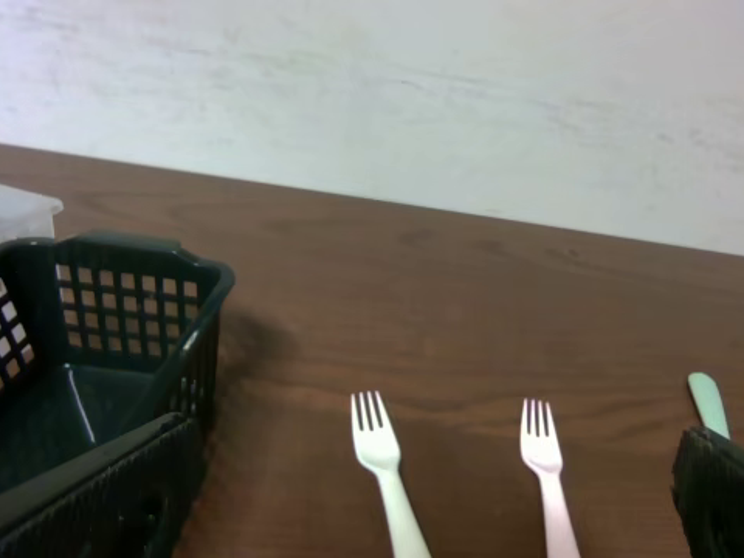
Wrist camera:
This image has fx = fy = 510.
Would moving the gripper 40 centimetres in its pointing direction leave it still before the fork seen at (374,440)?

No.

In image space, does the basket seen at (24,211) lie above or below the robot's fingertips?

Above.

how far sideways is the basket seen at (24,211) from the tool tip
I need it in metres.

Left 0.254 metres.

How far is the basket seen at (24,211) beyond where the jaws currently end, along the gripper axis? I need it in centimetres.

22.2 centimetres.

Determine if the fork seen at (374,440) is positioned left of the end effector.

Yes.

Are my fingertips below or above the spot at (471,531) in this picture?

Above.

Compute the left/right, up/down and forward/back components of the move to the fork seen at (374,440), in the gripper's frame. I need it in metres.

Left 0.037 metres, then down 0.147 metres, then forward 0.165 metres.

